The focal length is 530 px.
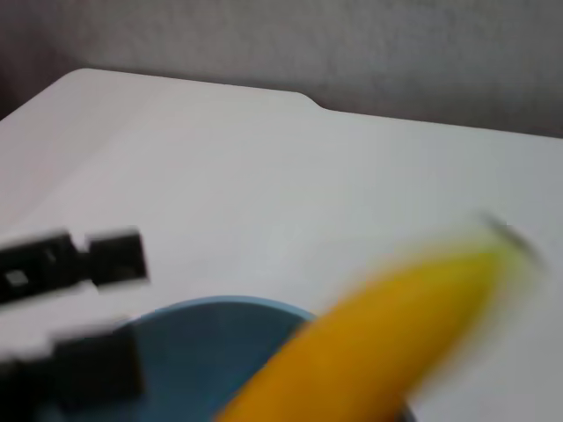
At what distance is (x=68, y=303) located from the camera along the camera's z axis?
1.445ft

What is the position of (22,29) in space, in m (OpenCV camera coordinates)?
(-0.398, -0.275, 0.807)

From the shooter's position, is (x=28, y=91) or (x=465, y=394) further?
(x=28, y=91)

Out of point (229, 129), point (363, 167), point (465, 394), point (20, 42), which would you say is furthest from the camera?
point (20, 42)

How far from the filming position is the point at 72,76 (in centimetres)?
79.1

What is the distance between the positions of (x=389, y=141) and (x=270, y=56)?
0.179 m

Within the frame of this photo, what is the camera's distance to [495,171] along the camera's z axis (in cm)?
43.7

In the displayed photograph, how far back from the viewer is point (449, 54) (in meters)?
0.476

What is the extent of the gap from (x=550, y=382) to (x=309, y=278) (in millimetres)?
170

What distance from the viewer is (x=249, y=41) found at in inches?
23.19

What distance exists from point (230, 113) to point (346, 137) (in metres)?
0.154

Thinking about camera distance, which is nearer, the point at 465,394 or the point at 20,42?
the point at 465,394

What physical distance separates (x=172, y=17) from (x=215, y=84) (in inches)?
3.58

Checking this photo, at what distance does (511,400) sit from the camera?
301 mm

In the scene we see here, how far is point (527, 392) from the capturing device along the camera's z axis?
0.302 meters

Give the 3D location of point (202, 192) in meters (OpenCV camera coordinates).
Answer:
(-0.081, -0.019, 0.509)

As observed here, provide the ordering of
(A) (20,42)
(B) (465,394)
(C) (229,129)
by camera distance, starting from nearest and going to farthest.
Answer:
(B) (465,394) → (C) (229,129) → (A) (20,42)

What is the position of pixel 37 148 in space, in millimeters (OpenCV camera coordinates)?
(-303, -78, 652)

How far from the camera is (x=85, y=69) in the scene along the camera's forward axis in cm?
79.9

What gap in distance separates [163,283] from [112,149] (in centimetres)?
23.9

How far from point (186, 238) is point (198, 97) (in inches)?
9.89

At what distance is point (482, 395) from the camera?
30.7 cm

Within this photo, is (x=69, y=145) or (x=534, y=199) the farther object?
(x=69, y=145)
